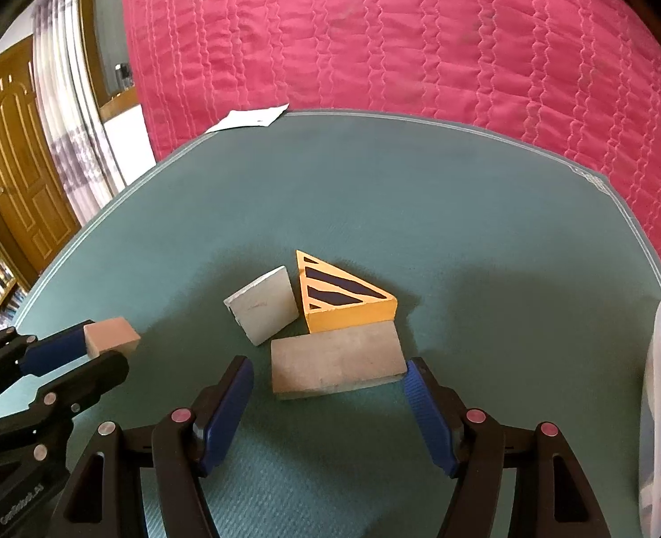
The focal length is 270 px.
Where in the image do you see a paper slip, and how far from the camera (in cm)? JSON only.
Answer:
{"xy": [250, 117], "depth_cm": 45.5}

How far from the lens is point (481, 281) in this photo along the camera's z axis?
15.6 cm

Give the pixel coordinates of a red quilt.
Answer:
(393, 53)

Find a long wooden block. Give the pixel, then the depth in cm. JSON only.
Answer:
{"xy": [337, 364], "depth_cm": 11.5}

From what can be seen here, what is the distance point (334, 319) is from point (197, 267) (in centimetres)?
12.3

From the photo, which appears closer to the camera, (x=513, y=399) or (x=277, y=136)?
(x=513, y=399)

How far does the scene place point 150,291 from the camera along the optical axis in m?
0.174

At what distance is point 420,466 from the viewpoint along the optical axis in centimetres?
9.0

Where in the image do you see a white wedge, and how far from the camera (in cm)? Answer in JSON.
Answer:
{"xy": [264, 305], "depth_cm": 12.3}

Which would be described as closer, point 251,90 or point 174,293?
point 174,293

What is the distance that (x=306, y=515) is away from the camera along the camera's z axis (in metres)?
0.078

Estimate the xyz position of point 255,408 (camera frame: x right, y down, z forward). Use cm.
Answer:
(-3.5, 6.5, 11.4)

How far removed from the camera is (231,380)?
0.090m

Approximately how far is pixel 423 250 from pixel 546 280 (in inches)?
3.79

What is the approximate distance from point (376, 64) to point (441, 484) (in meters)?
0.562

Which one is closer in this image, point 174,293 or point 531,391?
point 531,391

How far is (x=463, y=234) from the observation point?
18.8 cm

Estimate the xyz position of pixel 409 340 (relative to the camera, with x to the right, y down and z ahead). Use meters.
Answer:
(0.041, 0.036, 0.134)

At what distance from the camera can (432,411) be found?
0.247 feet

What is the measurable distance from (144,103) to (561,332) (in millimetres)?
1040

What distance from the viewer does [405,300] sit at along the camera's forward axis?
0.496 feet

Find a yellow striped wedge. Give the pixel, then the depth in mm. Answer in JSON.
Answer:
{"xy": [344, 300], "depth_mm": 118}
